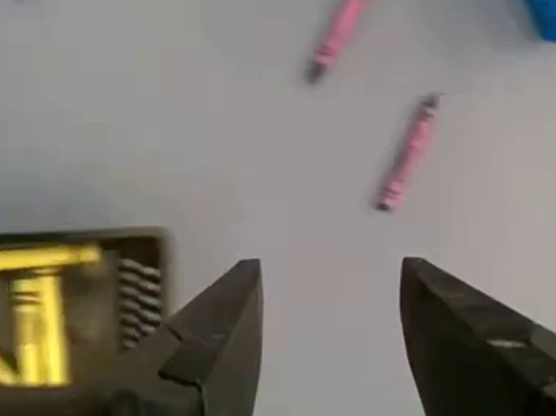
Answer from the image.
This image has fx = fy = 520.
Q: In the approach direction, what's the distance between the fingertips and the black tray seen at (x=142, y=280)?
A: 4.6 in.
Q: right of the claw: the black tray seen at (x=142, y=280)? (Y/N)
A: N.
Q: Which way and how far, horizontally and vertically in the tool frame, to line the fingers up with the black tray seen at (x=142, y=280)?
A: Left 3.1 in, then down 2.5 in.
